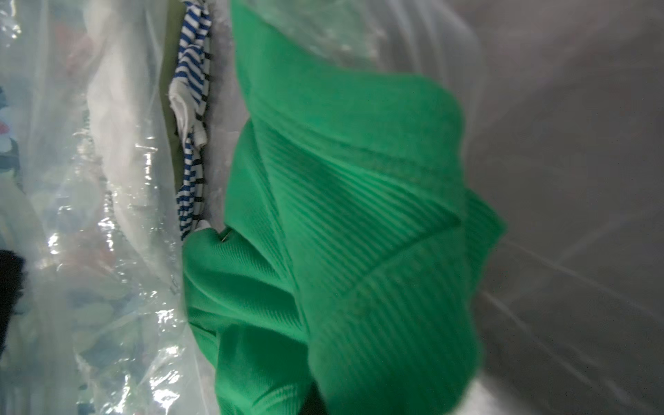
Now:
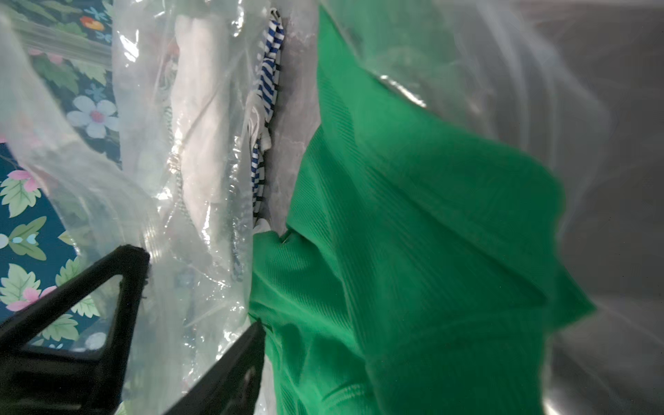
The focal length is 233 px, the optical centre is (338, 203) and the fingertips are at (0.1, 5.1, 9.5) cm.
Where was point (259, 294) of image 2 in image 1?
[197, 300]
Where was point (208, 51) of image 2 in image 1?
[116, 32]
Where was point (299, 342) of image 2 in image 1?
[235, 343]
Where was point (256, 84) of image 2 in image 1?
[179, 72]
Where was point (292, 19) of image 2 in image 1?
[218, 4]
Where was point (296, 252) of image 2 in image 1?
[235, 250]
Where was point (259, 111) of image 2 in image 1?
[186, 100]
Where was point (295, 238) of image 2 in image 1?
[234, 236]
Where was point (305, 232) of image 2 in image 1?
[239, 227]
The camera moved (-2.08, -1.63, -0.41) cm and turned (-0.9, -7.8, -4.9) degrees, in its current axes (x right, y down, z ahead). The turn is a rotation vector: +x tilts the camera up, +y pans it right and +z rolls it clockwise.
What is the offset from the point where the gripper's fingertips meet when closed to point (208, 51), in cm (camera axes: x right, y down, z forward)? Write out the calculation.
Match in image 1: (116, 32)
Lens distortion: small
With the camera's turn undone = (116, 32) rotated by (0.9, 7.8, 4.9) degrees = (181, 29)
Disparity in x = 181 - 208 = -27 px
Pixels from centre = 181 - 338 = -157 px
Depth = (focal length · move right - pixels from centre · move ahead) / disparity = (233 · (-2.08) - (-157) · (-0.41)) / (-27) = (-484.64 - 64.37) / (-27) = -549.01 / (-27) = 20.3 cm
Right of the camera ≈ -11.4 cm
Down from the camera ≈ -12.4 cm
From the fingertips = (right, down, depth) - fingertips = (-11.4, -12.4, 20.3) - (0.1, 5.1, 9.5) = (-11.5, -17.5, 10.8) cm
Would the fingertips close on that exact spot? no
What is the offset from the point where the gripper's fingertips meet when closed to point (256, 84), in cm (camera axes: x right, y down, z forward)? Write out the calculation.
Match in image 1: (179, 72)
Lens distortion: small
With the camera's turn undone = (179, 72) rotated by (0.9, 7.8, 4.9) degrees = (231, 66)
Disparity in x = 231 - 256 = -25 px
Pixels from centre = 231 - 338 = -107 px
Depth = (focal length · move right - pixels from centre · move ahead) / disparity = (233 · (-2.08) - (-107) · (-0.41)) / (-25) = (-484.64 - 43.87) / (-25) = -528.51 / (-25) = 21.1 cm
Right of the camera ≈ -7.5 cm
Down from the camera ≈ -10.1 cm
From the fingertips = (right, down, depth) - fingertips = (-7.5, -10.1, 21.1) - (0.1, 5.1, 9.5) = (-7.6, -15.2, 11.6) cm
Would the fingertips close on that exact spot? no
